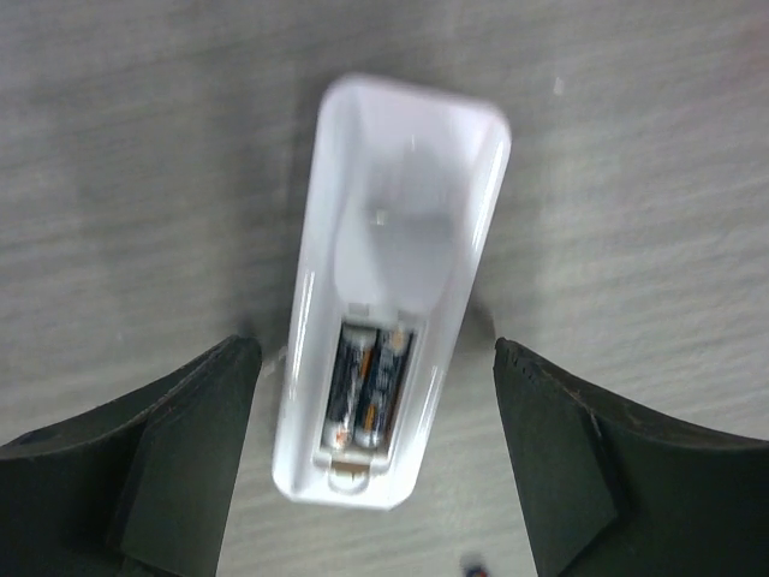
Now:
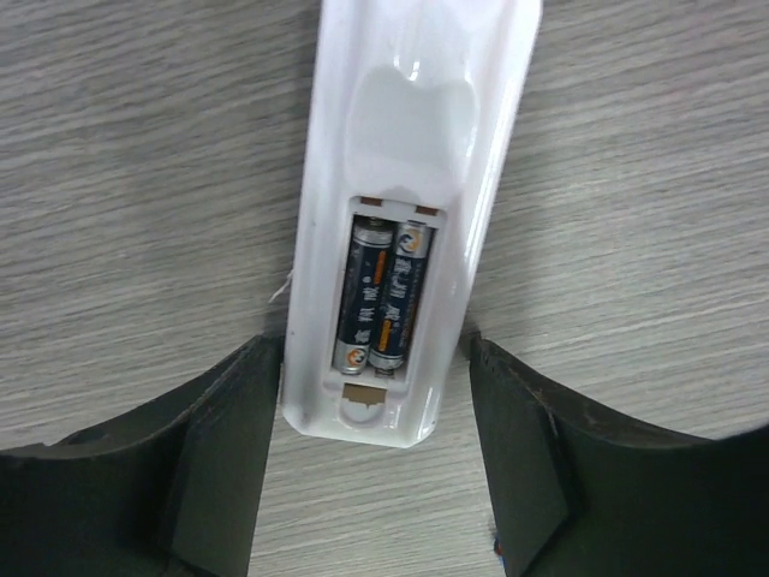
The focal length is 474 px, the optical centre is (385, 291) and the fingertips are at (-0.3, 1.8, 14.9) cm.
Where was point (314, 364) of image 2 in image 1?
[304, 442]
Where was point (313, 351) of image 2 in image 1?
[303, 431]
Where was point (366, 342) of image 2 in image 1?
[352, 426]
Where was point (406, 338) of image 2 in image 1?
[388, 421]
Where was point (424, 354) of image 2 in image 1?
[405, 431]
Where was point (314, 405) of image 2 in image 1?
[304, 477]
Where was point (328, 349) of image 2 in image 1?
[318, 430]
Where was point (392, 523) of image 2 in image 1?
[371, 565]
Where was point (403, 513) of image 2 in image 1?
[381, 557]
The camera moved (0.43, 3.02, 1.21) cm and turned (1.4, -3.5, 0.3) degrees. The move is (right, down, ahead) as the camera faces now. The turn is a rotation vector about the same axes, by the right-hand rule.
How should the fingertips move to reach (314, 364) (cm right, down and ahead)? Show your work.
Same point in image 1: (304, 442)
Lens distortion: small
Without the rotation = (304, 442) rotated by (-1.4, 3.5, -0.3) degrees = (334, 454)
Disparity in y = 454 − 364 = 90 px
Pixels from centre = 454 − 291 = 163 px
Depth = (focal length × move down − pixels from centre × move ahead) ÷ disparity = (474 × 3.02 − 163 × 1.21) ÷ 90 = (1431.48 − 197.23) ÷ 90 = 1234.25 ÷ 90 = 13.7 cm
Right of the camera = (x − centre x) × depth ÷ focal length = (314 − 385) × 13.7 ÷ 474 = -2.1 cm
Down from the camera = (y − centre y) × depth ÷ focal length = (364 − 291) × 13.7 ÷ 474 = 2.1 cm
From the fingertips = (right, down, depth) − fingertips = (-2.1, 2.1, 13.7) − (-0.3, 1.8, 14.9) = (-1.8, 0.3, -1.2) cm
Would the fingertips close on that exact spot? yes
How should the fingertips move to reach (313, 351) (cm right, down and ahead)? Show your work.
Same point in image 1: (303, 431)
Lens distortion: small
Without the rotation = (303, 431) rotated by (-1.4, 3.5, -0.3) degrees = (333, 443)
Disparity in y = 443 − 351 = 92 px
Pixels from centre = 443 − 291 = 152 px
Depth = (focal length × move down − pixels from centre × move ahead) ÷ disparity = (474 × 3.02 − 152 × 1.21) ÷ 92 = (1431.48 − 183.92) ÷ 92 = 1247.56 ÷ 92 = 13.6 cm
Right of the camera = (x − centre x) × depth ÷ focal length = (313 − 385) × 13.6 ÷ 474 = -2.1 cm
Down from the camera = (y − centre y) × depth ÷ focal length = (351 − 291) × 13.6 ÷ 474 = 1.7 cm
From the fingertips = (right, down, depth) − fingertips = (-2.1, 1.7, 13.6) − (-0.3, 1.8, 14.9) = (-1.8, -0.1, -1.3) cm
Would the fingertips close on that exact spot? maybe
